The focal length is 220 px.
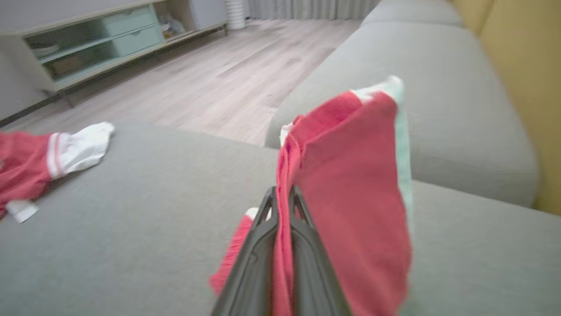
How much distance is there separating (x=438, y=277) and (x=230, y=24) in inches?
137.55

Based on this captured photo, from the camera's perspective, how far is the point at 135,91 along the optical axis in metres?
1.66

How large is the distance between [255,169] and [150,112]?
1377mm

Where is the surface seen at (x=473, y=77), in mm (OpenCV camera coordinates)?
(525, -268, 568)

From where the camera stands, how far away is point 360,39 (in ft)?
2.87

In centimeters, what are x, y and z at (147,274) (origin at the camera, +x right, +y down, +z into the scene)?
(-14.0, 10.4, 22.4)

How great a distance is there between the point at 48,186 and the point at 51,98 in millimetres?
2080

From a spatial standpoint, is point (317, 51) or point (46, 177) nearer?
point (46, 177)

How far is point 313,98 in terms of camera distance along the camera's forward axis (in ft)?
1.78

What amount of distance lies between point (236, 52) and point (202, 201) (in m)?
2.27

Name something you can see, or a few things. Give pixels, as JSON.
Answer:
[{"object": "red cloth", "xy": [346, 175]}]

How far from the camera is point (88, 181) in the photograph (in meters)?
0.35

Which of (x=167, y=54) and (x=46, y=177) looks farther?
(x=167, y=54)

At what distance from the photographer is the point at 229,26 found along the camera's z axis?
2.88 metres

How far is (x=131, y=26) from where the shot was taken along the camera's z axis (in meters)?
1.72

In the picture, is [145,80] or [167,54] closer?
[145,80]

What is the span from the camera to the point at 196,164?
357 millimetres

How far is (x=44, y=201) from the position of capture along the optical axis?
12.72 inches
